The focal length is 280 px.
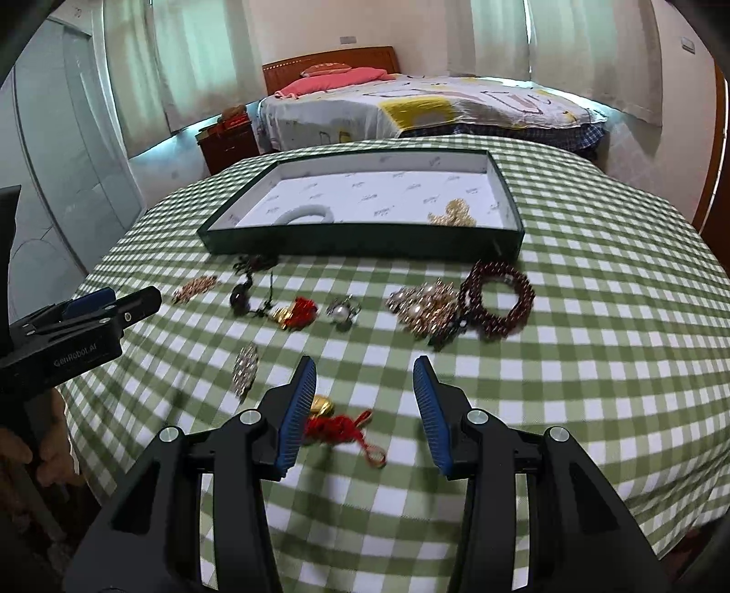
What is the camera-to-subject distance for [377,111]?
1.924ft

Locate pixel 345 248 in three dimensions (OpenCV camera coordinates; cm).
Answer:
(-1.7, -4.1, 24.6)

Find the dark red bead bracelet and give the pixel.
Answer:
(500, 299)

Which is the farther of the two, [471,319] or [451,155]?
[451,155]

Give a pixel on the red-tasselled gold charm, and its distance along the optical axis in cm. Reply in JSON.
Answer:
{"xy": [339, 424], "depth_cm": 13.8}

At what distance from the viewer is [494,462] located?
56 millimetres

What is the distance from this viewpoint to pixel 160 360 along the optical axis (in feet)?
0.642

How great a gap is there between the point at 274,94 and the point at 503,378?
2.578 m

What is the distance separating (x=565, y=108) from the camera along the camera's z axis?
0.868 metres

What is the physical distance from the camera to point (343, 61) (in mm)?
2005

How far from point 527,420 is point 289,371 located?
15.1 centimetres

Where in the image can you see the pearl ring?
(341, 313)

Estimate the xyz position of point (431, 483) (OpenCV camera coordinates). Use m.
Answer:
(0.033, 0.094, 0.114)

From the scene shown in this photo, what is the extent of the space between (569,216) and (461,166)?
0.166 m

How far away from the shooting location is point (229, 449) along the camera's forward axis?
61 millimetres

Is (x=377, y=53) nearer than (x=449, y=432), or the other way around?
(x=449, y=432)

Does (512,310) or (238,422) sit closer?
(238,422)

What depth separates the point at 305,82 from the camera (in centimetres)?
173.1

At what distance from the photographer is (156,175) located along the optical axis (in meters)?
1.882

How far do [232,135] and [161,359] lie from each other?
221.6 centimetres
